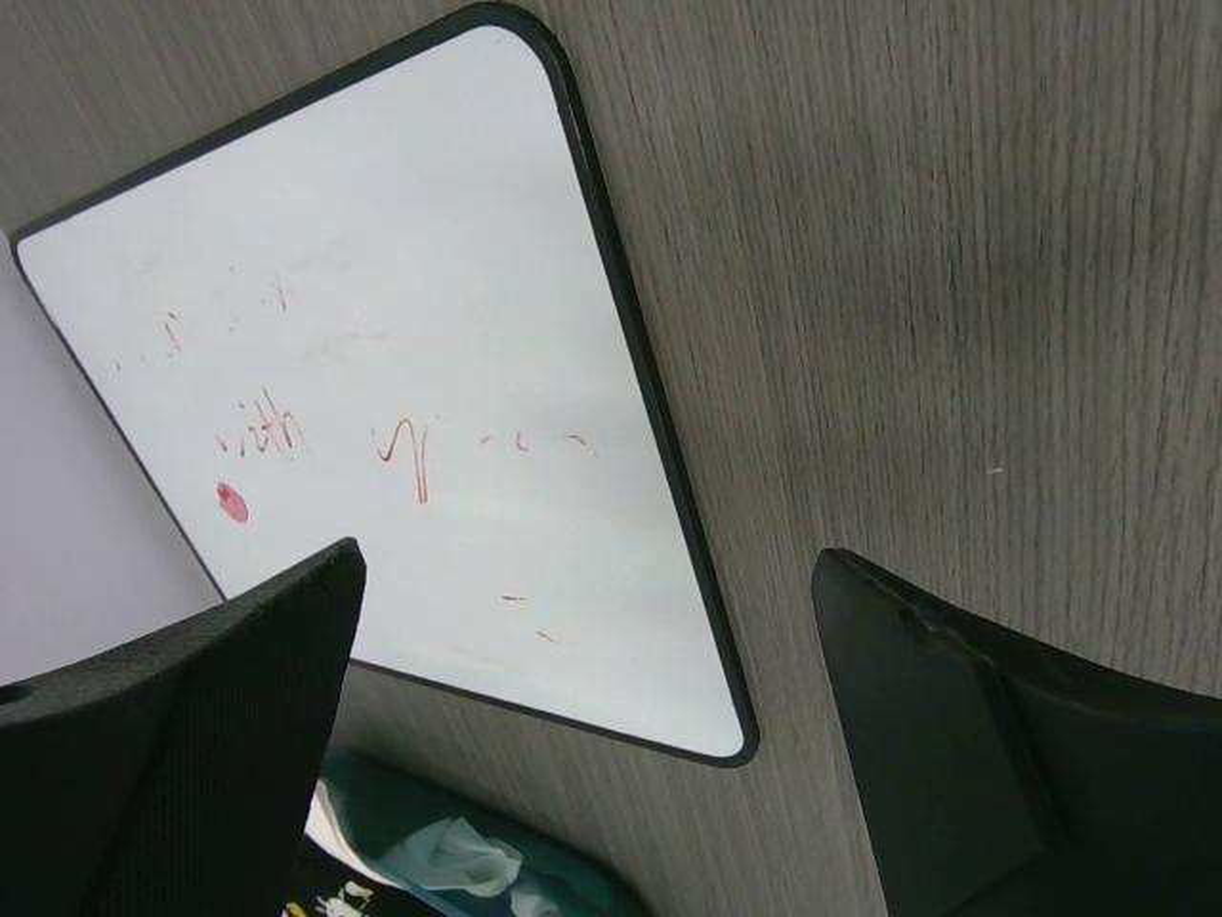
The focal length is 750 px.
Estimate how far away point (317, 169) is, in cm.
26.9
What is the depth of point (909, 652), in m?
0.105
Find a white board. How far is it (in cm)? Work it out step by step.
Position in the image: (346, 323)
Endpoints: (266, 113), (571, 719)
Span in pixels = sqrt((571 - 266)^2 + (719 - 113)^2) = 678 px
Physical span ≈ 29.3 cm
Distance = focal length * physical span / span in pixels = 750 * 29.3 / 678 = 32.4 cm
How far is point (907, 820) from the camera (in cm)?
10.5
